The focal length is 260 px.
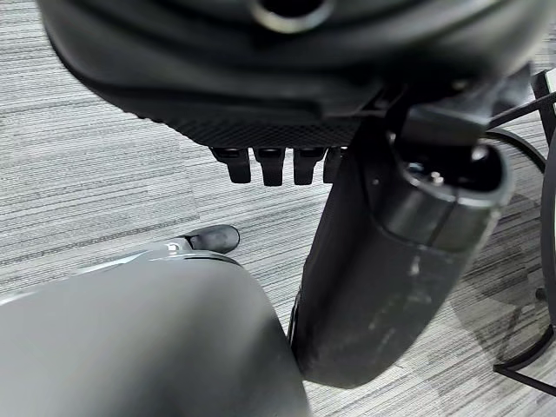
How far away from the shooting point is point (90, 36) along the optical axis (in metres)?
0.042

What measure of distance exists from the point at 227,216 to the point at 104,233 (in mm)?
243

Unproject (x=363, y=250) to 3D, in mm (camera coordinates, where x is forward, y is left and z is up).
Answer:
(55, -15, -6)

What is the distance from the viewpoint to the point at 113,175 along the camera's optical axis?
546mm

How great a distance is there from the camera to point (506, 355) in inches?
30.93

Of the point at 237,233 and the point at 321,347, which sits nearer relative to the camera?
the point at 321,347

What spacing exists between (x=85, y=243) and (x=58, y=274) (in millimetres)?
73

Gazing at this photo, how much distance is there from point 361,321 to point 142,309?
0.195 feet

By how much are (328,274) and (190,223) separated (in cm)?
55.7

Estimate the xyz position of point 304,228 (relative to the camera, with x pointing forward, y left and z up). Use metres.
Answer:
(0.641, -0.032, -0.021)

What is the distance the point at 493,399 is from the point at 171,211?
1018 mm

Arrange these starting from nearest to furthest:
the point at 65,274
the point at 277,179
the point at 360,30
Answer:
1. the point at 360,30
2. the point at 277,179
3. the point at 65,274

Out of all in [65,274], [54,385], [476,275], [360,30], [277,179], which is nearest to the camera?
[360,30]

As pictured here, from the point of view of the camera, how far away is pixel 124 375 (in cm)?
8.2

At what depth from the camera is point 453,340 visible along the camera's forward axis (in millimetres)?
741

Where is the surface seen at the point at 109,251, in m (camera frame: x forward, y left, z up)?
(0.532, 0.367, -0.064)

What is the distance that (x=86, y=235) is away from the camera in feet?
1.727

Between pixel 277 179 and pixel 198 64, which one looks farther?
pixel 277 179

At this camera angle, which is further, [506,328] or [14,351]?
[506,328]

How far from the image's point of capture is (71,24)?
41 millimetres

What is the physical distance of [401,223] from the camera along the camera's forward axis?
0.049 m

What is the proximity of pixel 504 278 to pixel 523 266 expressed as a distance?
9.2 cm

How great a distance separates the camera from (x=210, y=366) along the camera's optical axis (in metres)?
0.088
